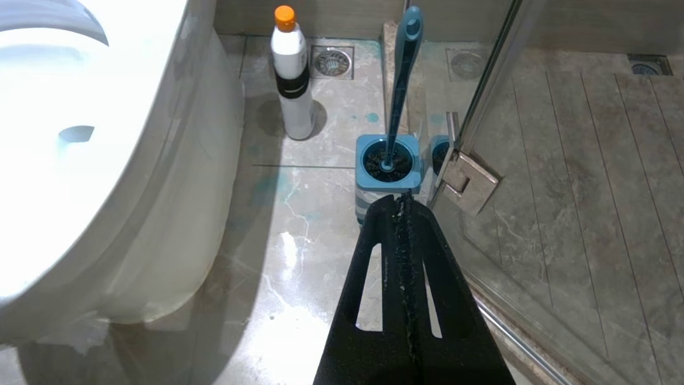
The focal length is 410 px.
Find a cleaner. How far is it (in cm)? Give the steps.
Position in the image: (289, 48)
Opposite edges: (275, 75), (309, 70)
Apparent size = sqrt((309 - 275)**2 + (75 - 70)**2) = 34 px
True size ~ 5.8 cm
Distance from the camera = focal length * true size / apparent size = 410 * 5.8 / 34 = 69.9 cm
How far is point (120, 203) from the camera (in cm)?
36.4
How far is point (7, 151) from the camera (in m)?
0.52
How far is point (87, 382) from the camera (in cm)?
64.5
